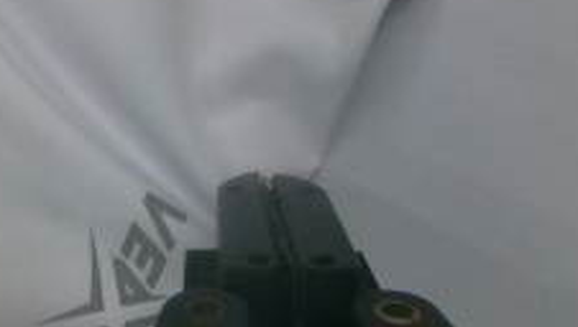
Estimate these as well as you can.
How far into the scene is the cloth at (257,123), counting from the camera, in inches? Close to 5.3 inches.
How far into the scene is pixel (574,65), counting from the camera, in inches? Close to 6.2 inches.
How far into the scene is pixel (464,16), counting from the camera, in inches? Close to 6.2 inches.
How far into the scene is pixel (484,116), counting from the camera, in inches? Close to 6.0 inches.
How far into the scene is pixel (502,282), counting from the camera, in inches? Close to 5.3 inches.
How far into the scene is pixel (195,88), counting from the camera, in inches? Close to 5.5 inches.
